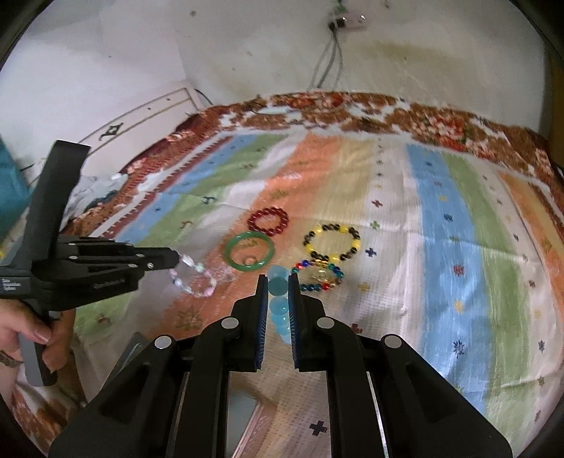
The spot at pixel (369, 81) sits 74.7 cm from the camera.
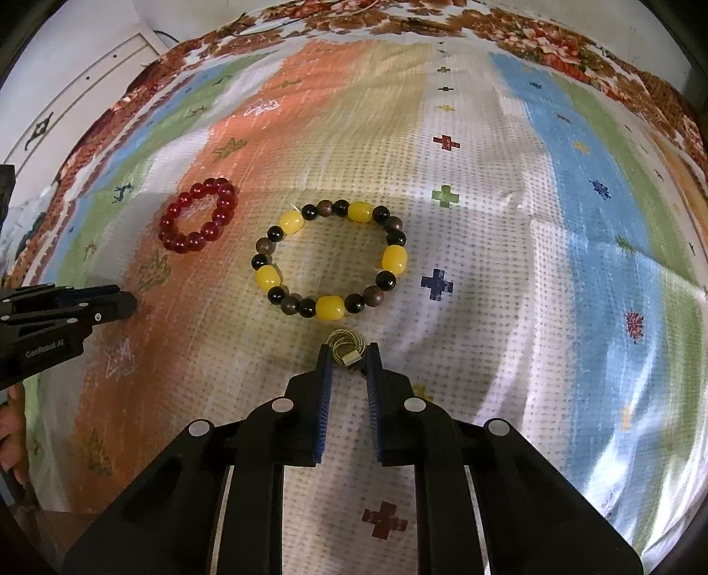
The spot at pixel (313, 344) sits 12.6 cm from the camera.
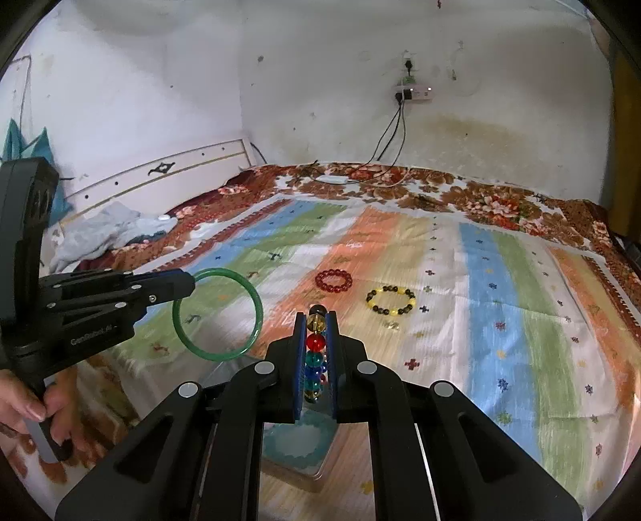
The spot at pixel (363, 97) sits 95.5 cm from the camera.
